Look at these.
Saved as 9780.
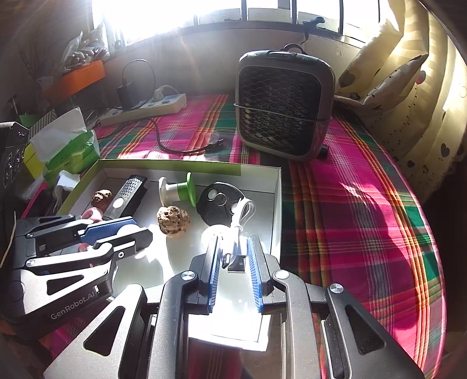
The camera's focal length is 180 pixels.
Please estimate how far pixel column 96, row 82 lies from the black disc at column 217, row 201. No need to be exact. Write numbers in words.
six hundred fifty-nine millimetres
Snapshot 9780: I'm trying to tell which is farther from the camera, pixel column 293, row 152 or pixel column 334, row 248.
pixel column 293, row 152
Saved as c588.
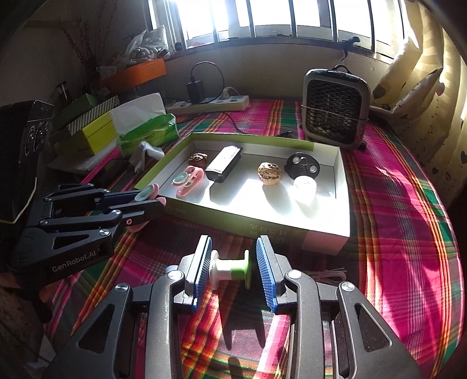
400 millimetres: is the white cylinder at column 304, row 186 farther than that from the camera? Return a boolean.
false
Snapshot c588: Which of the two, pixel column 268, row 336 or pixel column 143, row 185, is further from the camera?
pixel column 143, row 185
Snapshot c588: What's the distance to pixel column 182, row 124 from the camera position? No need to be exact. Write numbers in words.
four hundred twenty-seven millimetres
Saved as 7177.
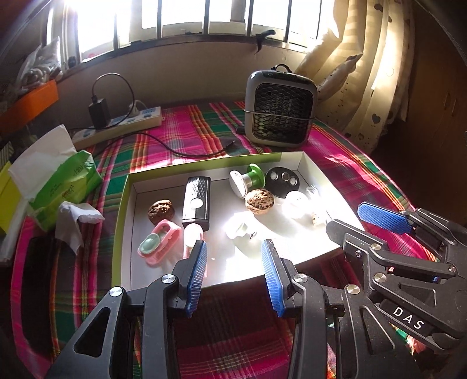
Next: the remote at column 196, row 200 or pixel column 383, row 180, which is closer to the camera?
the remote at column 196, row 200
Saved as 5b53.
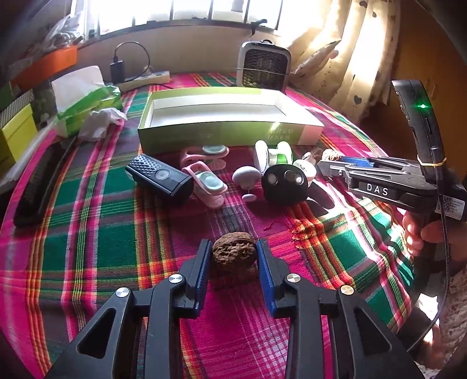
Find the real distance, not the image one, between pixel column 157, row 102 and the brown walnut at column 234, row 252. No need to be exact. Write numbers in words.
two hundred eighty millimetres
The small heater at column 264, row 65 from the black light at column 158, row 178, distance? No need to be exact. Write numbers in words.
three hundred forty-two millimetres
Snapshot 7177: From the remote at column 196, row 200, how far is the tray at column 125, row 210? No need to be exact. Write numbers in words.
seventy-nine millimetres
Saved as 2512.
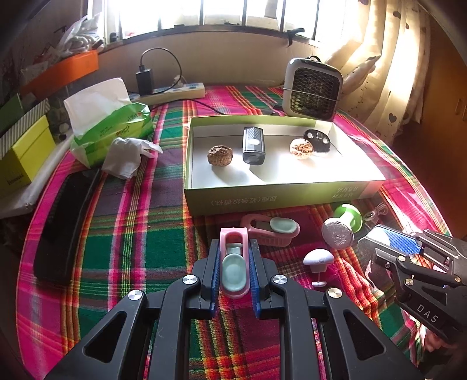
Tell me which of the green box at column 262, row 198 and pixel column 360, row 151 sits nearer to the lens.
the green box at column 262, row 198
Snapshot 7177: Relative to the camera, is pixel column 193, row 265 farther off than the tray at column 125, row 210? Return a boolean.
false
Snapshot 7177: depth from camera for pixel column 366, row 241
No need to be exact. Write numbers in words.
ninety-one millimetres
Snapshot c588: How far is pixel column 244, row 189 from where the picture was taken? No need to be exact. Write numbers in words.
two hundred twenty-three millimetres
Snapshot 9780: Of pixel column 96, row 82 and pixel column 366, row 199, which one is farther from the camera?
pixel column 96, row 82
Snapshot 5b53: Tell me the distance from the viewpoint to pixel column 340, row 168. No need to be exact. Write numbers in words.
one hundred sixty-three millimetres
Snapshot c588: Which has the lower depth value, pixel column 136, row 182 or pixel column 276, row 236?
pixel column 276, row 236
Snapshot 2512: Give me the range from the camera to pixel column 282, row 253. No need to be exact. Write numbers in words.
one hundred forty-six millimetres
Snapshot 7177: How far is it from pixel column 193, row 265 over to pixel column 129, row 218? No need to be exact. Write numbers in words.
one hundred twenty-six millimetres
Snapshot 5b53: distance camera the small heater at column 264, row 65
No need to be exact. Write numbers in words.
three hundred five millimetres
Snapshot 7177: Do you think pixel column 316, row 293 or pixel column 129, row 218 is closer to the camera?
pixel column 316, row 293
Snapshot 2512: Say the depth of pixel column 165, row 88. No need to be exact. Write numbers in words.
three hundred ninety-three millimetres
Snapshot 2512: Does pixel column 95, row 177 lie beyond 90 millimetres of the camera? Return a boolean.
true
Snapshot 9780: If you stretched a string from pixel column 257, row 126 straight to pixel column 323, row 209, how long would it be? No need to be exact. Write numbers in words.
one hundred twenty-one millimetres
